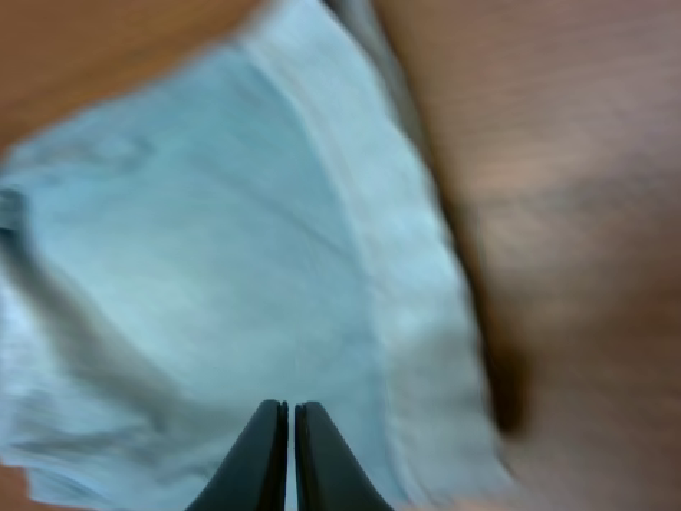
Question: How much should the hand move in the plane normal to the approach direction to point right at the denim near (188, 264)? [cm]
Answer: left by 5.1 cm / down by 3.0 cm

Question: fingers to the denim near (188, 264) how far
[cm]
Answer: 15.1 cm

